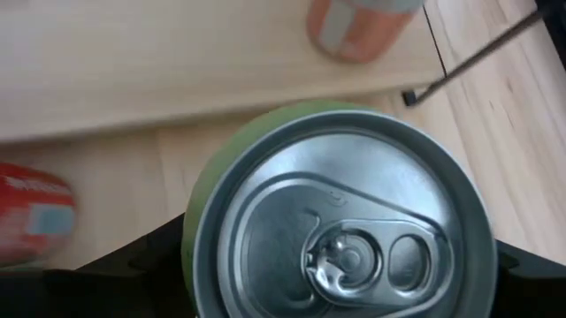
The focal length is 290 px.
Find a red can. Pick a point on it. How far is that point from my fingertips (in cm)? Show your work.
Where the fingertips would meet: at (309, 210), depth ≈ 10.9 cm
Red can: at (38, 208), depth ≈ 17.3 cm
Ahead = object depth - fingertip depth = 17.3 - 10.9 = 6.4 cm
Right of the fingertips ≈ -15.8 cm
Down from the fingertips ≈ 1.1 cm
Total distance = √(ahead² + right² + down²) = √(6.4² + (-15.8)² + 1.1²) = 17.1 cm
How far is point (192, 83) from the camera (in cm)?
20.1
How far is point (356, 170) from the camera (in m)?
0.07
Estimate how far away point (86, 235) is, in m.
0.21
